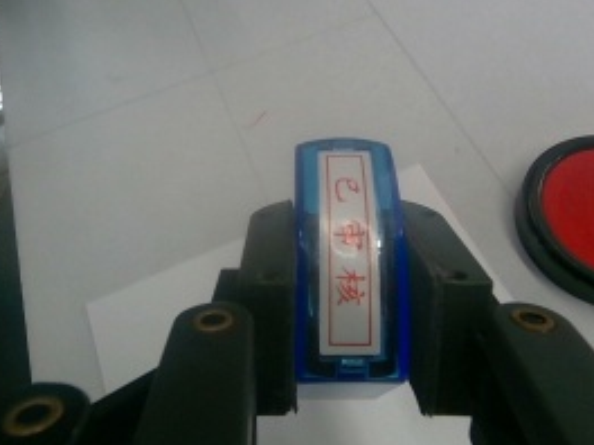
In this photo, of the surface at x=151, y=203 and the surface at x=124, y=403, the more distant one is the surface at x=151, y=203.
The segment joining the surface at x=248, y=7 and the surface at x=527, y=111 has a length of 15.4 cm.
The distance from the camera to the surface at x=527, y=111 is 21.6 cm.
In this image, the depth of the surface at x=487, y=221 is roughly 19.4 cm.
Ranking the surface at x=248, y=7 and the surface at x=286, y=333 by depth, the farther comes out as the surface at x=248, y=7.
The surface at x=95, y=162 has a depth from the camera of 22.8 cm.
